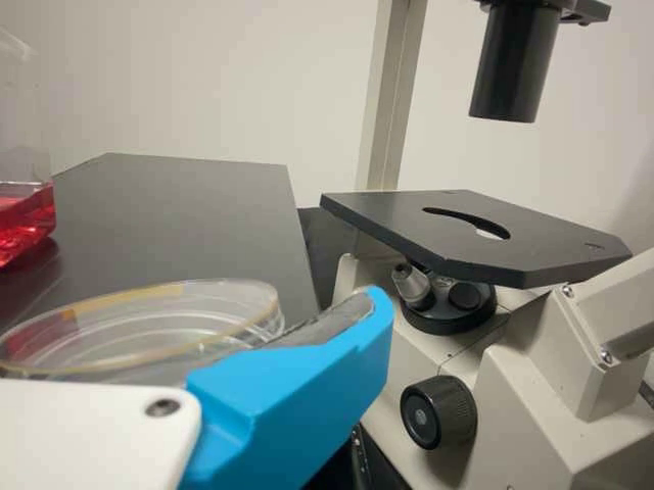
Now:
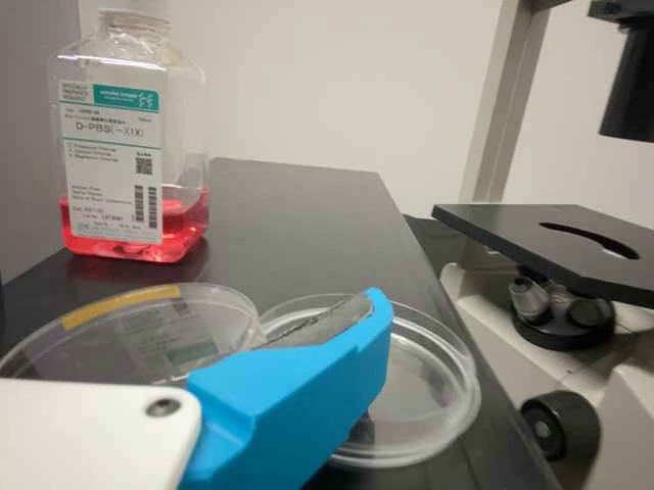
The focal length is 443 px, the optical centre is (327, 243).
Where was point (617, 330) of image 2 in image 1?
[498, 310]
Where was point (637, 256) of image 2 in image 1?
[508, 235]
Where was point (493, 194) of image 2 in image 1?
[387, 181]
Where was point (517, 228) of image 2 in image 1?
[398, 214]
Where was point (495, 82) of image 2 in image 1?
[379, 66]
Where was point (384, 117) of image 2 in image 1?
[302, 109]
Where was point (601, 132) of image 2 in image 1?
[471, 113]
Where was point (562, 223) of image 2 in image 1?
[441, 206]
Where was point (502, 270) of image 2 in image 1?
[393, 257]
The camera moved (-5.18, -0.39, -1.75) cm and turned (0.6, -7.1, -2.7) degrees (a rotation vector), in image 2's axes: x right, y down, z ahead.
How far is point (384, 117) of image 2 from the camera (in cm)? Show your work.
Same point in image 1: (302, 109)
Lens distortion: small
Without the rotation = (302, 109) rotated by (-0.6, 7.1, 2.7) degrees = (363, 114)
Parallax in x = 363 - 384 = -21 px
Pixels from centre = 363 - 327 = 36 px
Depth = (focal length × move right - pixels from centre × move ahead) / parallax = (443 × (-5.18) - 36 × (-1.75)) / (-21) = (-2294.74 - (-63)) / (-21) = -2231.74 / (-21) = 106.3 cm
